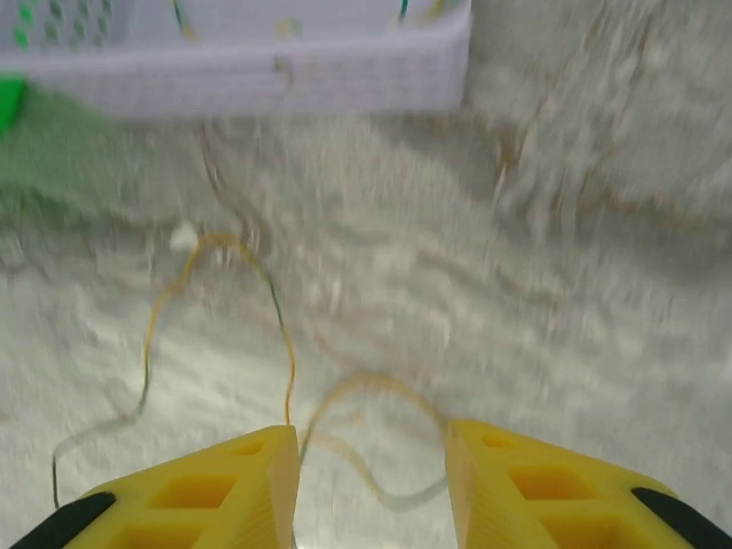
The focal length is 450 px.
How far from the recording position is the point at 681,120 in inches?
9.02

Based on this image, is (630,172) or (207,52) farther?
(630,172)

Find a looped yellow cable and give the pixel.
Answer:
(378, 389)

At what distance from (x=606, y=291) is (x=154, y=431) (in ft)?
0.857

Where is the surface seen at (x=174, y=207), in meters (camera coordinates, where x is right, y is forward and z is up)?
(-0.123, 0.284, 0.043)

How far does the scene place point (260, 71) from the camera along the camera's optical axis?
0.212 m

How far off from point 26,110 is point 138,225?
0.141m

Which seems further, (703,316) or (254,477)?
(703,316)

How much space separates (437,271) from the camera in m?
0.242

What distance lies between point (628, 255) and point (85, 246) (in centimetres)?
32.6

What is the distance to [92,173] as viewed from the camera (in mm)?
303

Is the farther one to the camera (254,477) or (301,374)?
(301,374)

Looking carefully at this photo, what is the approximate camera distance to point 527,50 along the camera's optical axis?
25.3 cm

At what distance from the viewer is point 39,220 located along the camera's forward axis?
0.305 m

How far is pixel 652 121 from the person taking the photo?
0.761 feet

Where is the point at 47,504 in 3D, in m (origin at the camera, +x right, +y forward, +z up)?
(-0.192, 0.266, -0.138)

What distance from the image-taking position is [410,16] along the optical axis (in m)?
0.269

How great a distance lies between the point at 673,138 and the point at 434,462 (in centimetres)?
20.7
